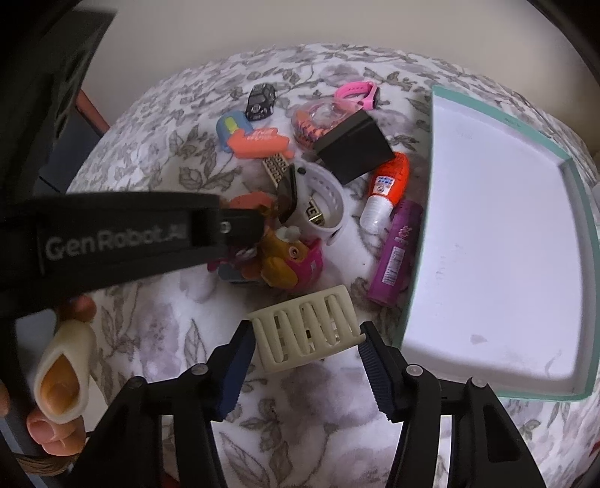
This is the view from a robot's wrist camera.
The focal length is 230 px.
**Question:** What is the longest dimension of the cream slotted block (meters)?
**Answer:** 0.050

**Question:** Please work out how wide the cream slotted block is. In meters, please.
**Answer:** 0.032

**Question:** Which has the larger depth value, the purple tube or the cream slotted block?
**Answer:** purple tube

